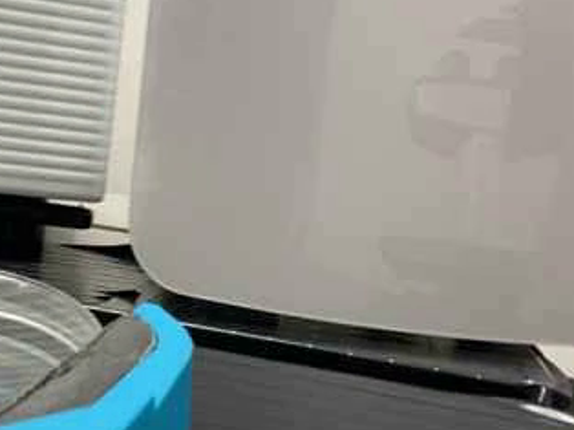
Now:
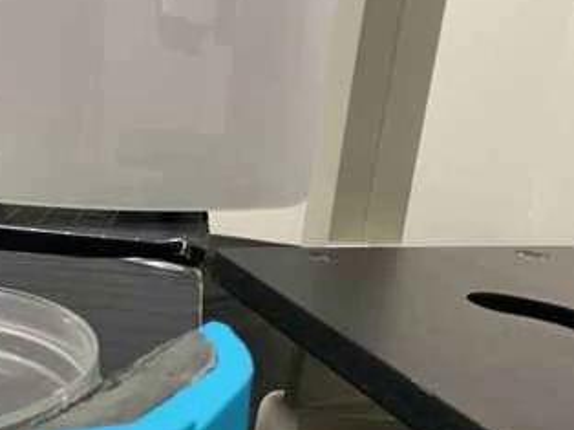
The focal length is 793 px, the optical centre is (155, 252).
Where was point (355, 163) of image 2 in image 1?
out of view
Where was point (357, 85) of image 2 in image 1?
out of view
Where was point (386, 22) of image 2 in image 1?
out of view
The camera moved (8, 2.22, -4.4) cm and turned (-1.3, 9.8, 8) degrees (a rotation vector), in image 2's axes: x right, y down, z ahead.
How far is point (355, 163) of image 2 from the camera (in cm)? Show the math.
Same point in image 1: out of view, so can't triangulate
Estimated depth ~ 31.8 cm
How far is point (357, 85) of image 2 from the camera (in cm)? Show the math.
Same point in image 1: out of view, so can't triangulate
Estimated depth ~ 31.2 cm
